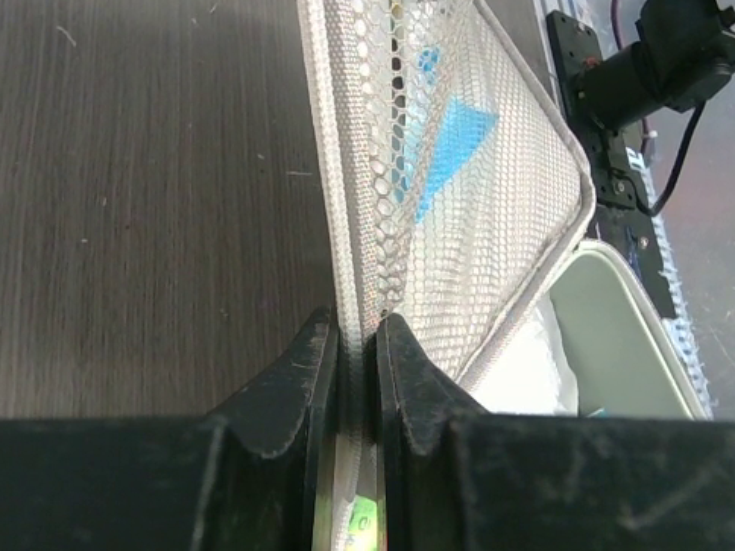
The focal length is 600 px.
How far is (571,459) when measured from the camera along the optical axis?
3.4cm

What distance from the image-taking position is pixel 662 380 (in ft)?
1.151

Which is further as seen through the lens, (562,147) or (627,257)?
(627,257)

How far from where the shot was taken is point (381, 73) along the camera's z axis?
0.506 feet

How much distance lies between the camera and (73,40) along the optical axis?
28.6 centimetres

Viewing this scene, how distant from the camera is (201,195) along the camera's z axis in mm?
303

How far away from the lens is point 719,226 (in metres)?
0.646

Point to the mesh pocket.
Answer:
(491, 176)

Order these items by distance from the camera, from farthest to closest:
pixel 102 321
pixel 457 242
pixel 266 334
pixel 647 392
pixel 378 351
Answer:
pixel 647 392
pixel 266 334
pixel 102 321
pixel 457 242
pixel 378 351

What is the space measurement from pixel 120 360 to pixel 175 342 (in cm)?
2.6

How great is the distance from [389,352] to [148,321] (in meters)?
0.190

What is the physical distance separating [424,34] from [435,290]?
0.293ft

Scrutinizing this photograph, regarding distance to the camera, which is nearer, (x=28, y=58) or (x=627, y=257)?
(x=28, y=58)

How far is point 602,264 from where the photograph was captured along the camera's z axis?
1.125ft

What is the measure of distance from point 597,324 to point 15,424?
366mm

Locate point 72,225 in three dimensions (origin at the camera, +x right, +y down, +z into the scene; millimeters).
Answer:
(-132, -22, 262)

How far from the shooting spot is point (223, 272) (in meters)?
0.298

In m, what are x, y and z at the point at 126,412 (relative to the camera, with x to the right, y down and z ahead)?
(-0.103, 0.058, 0.254)
